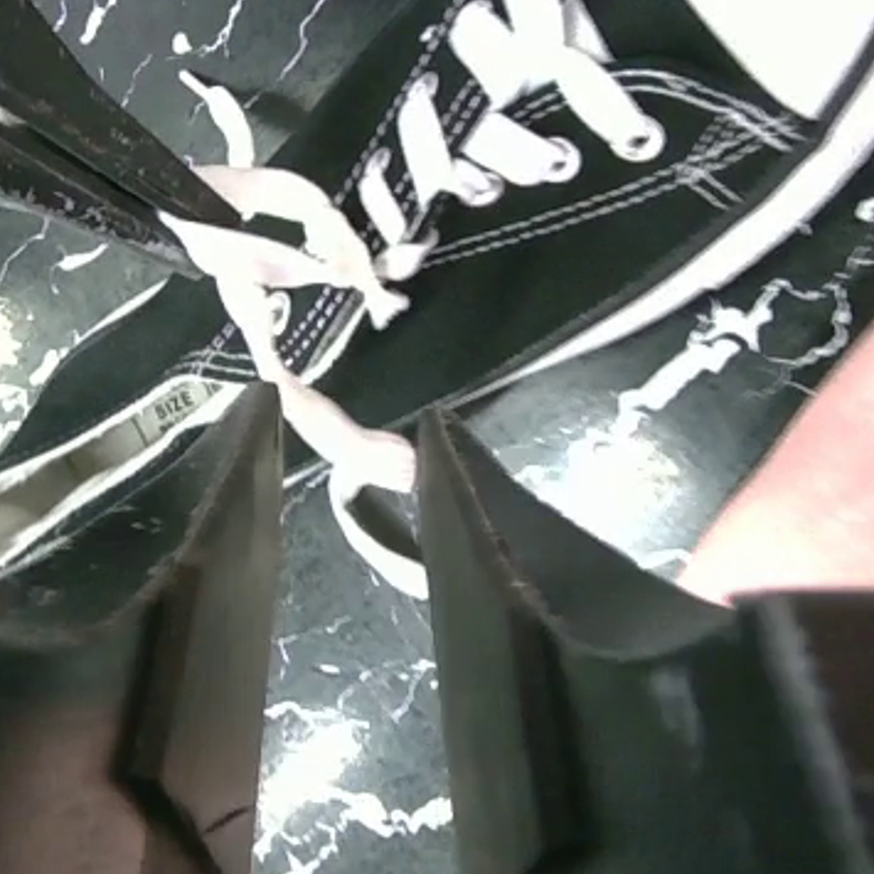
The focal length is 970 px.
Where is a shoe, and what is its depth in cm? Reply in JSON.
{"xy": [683, 20], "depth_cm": 17.2}
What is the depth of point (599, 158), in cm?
18.8
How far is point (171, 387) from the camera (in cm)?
21.1
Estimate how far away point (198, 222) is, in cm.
15.3
